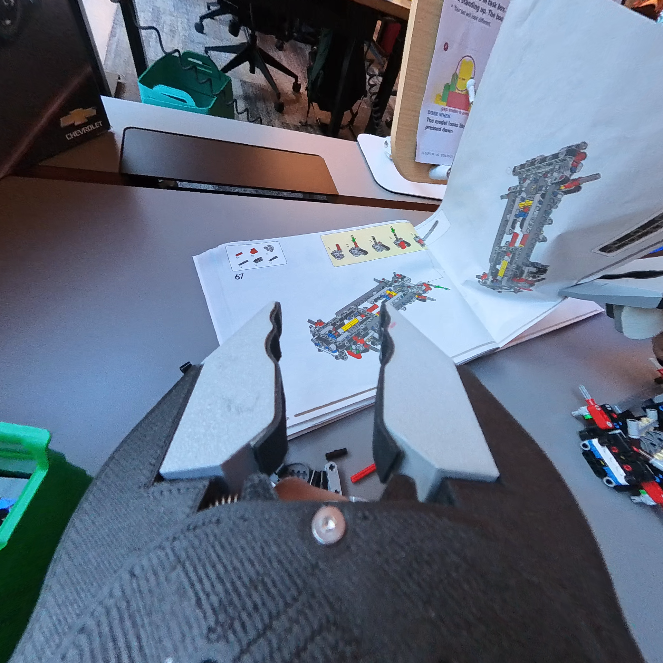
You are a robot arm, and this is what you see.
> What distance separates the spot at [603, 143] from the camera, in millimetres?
Approx. 178 millimetres.
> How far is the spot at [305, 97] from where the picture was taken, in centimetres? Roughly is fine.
Approx. 215 centimetres.
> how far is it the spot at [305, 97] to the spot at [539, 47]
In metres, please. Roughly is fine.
Approx. 2.57 metres.
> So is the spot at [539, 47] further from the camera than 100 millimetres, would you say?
Yes.
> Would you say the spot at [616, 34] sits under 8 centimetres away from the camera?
No.
